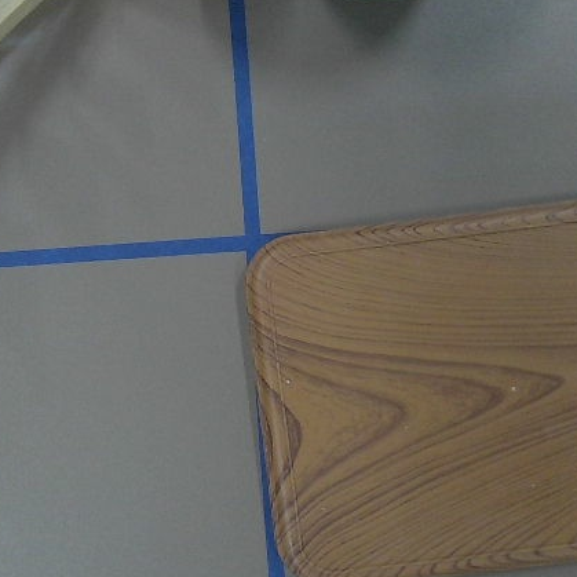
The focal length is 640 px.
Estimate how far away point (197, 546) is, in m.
0.40
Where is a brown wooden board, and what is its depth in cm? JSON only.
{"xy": [449, 362], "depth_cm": 38.9}
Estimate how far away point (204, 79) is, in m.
0.41
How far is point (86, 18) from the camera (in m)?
0.42
